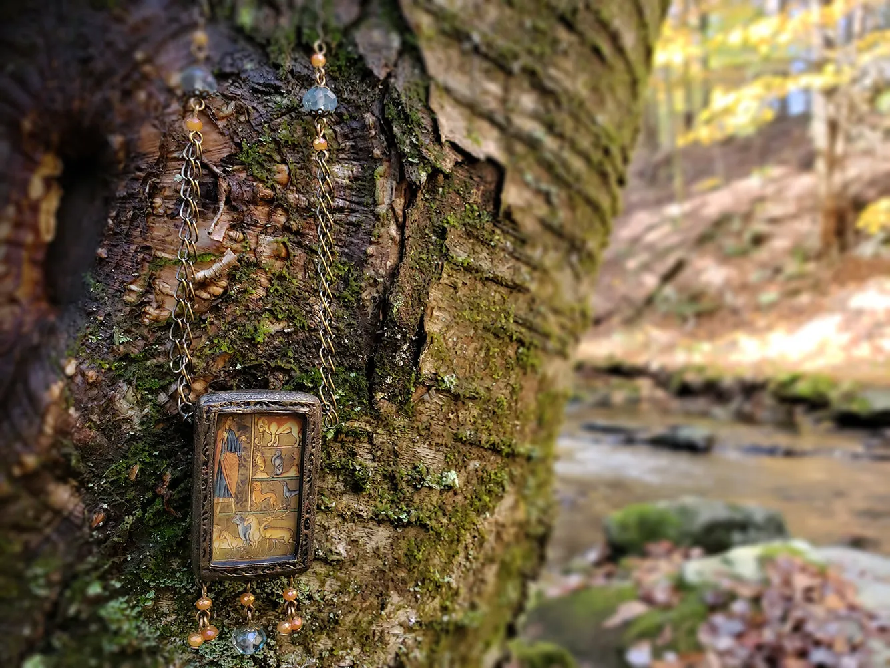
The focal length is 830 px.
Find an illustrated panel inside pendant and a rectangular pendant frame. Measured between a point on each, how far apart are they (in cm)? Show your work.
Illustrated panel inside pendant: pixel (256, 488), depth ≈ 19.9 cm
Rectangular pendant frame: pixel (209, 472), depth ≈ 18.9 cm
Difference across the image ≈ 1.0 cm
Depth difference = 19.9 - 18.9 = 1.0 cm
Distance = sqrt(difference across the image^2 + depth difference^2) = sqrt(1.0^2 + 1.0^2) = 1.4 cm
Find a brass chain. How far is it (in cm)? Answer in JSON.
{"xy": [326, 259], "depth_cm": 19.8}
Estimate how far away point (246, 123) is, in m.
0.190
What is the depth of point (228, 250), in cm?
18.9
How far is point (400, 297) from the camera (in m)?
0.203
